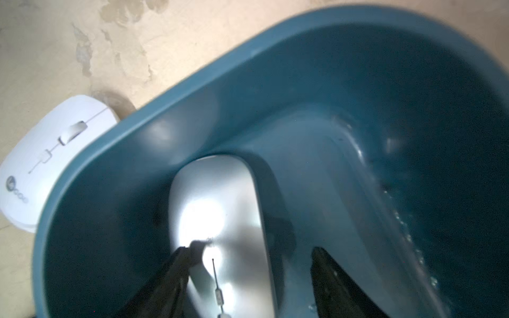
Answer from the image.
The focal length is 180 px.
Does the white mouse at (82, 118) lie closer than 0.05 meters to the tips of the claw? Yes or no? No
